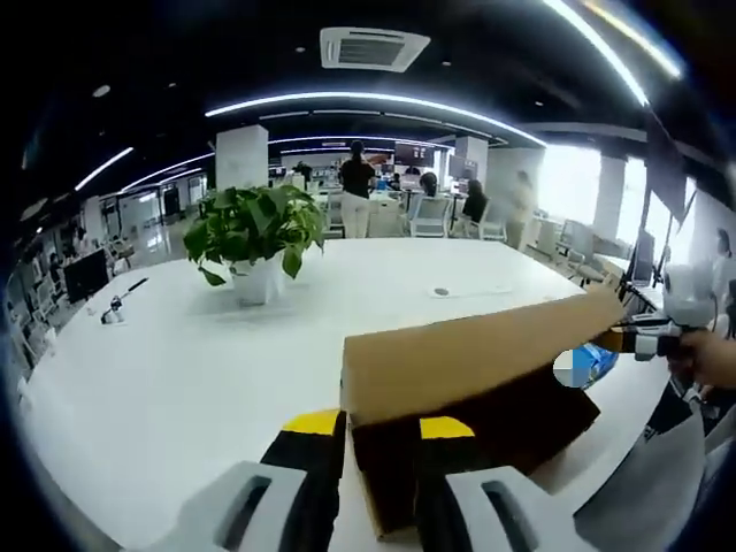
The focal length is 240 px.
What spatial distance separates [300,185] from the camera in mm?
4722

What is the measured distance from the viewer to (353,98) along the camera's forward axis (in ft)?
10.68

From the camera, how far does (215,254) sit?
42.2cm

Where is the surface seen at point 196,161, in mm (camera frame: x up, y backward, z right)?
(3247, -3732, -4295)

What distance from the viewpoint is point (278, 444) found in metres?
0.07

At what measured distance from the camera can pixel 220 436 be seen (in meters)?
0.24

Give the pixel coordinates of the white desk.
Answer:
[173, 357]

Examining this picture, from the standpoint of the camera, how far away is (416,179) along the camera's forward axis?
2.98 metres

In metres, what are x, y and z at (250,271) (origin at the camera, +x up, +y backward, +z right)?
(0.066, -0.503, -0.300)

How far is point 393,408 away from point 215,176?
19.633 ft

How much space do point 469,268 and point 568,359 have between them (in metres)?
0.54

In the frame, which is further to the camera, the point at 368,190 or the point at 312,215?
the point at 368,190

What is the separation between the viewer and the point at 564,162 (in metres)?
3.17

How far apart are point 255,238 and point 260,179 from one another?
532.8cm

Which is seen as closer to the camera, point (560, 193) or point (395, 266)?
point (395, 266)

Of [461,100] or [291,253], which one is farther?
[461,100]

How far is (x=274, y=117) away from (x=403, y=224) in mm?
3997

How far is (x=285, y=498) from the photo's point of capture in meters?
0.04

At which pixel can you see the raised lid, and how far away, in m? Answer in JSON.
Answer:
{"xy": [473, 358], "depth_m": 0.111}
